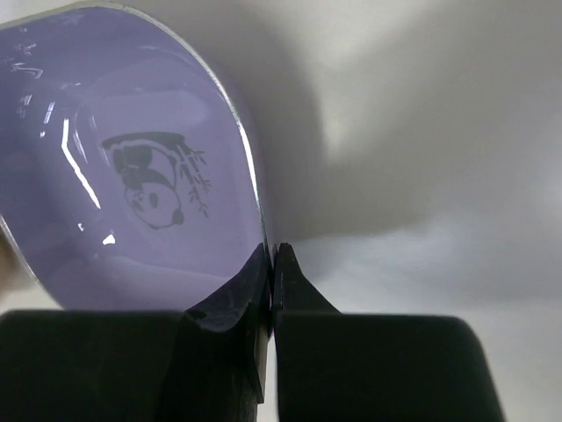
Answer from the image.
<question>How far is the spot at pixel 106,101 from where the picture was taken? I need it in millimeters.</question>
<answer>Maybe 157 mm.</answer>
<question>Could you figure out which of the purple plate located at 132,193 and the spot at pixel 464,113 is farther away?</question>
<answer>The purple plate located at 132,193 is further away.</answer>
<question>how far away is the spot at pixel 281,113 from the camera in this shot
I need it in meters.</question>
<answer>Looks like 0.13 m.</answer>
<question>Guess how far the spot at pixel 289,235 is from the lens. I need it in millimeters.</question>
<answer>The camera is 157 mm from the spot at pixel 289,235.</answer>
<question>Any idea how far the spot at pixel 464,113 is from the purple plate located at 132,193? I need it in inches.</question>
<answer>The distance is about 6 in.</answer>
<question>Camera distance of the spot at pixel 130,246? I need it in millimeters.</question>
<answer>Around 189 mm.</answer>
